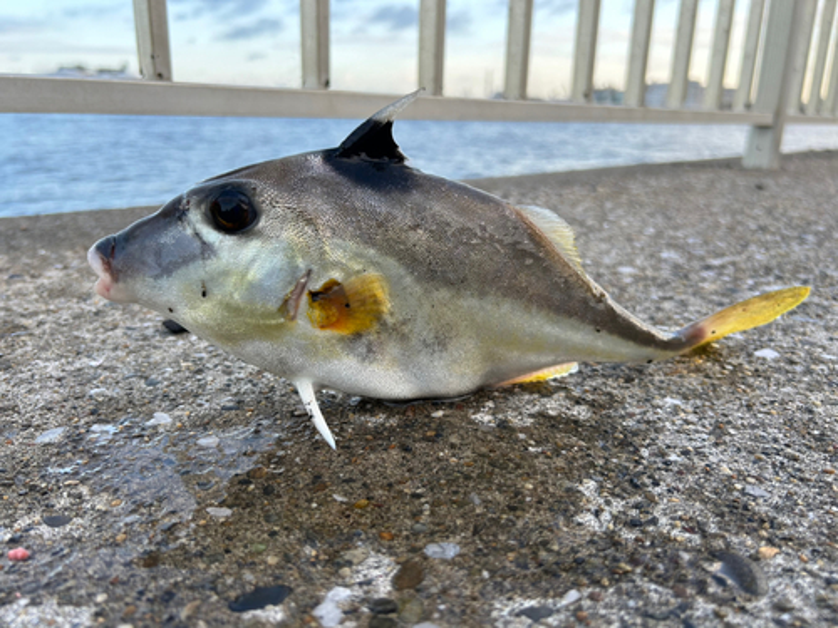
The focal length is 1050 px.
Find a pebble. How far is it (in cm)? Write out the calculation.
Position in the image: (260, 598)
Edge pixels: (228, 607), (292, 590)
Span in pixels = sqrt((292 - 228)^2 + (607 - 590)^2) = 66 px
Actual span: about 1.0 cm
Distance = focal length * actual span / span in pixels = 1050 * 1.0 / 66 = 15.9 cm
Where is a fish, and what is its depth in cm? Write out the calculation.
Position in the image: (384, 278)
Edge pixels: (98, 243), (796, 303)
Span in pixels = sqrt((796 - 98)^2 + (303 - 243)^2) = 701 px
Actual span: about 13.3 cm
Distance = focal length * actual span / span in pixels = 1050 * 13.3 / 701 = 19.9 cm
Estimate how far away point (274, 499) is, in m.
0.190
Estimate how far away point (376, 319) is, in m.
0.198
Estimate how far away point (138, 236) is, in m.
0.194
